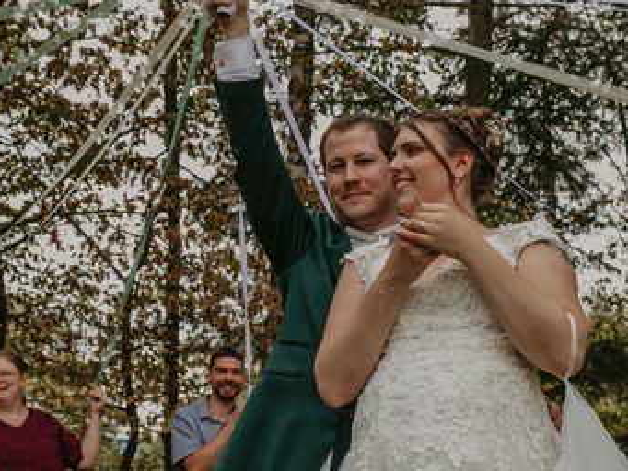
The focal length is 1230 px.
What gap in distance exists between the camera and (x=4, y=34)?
923 cm

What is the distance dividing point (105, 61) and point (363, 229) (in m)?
7.50

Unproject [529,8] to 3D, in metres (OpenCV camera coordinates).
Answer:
(2.40, -2.53, 13.51)

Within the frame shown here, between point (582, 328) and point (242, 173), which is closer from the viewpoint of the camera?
point (582, 328)

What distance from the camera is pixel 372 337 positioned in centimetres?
218

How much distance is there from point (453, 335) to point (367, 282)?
7.6 inches

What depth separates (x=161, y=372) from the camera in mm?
10109

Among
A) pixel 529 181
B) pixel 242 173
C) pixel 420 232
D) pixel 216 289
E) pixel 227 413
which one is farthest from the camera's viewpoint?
pixel 529 181

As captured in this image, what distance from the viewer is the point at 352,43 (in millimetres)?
11120

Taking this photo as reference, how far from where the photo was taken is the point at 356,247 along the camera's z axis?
8.58ft

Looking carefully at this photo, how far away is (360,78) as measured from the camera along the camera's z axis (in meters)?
11.4

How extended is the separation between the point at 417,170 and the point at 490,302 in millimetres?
344

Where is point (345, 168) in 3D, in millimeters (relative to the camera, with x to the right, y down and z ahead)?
(68, -146, 2661)

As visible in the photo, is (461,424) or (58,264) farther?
(58,264)

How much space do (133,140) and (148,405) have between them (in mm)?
2198

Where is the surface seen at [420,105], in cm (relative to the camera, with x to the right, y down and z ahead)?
(99, -120, 1128)

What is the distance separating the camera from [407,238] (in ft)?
6.62

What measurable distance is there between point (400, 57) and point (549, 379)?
4167mm

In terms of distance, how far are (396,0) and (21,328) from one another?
451 cm

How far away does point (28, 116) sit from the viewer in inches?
392

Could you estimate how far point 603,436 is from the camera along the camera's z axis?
6.66ft

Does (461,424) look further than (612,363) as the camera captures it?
No

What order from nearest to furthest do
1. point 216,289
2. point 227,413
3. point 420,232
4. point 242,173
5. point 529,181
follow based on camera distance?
point 420,232 → point 242,173 → point 227,413 → point 216,289 → point 529,181
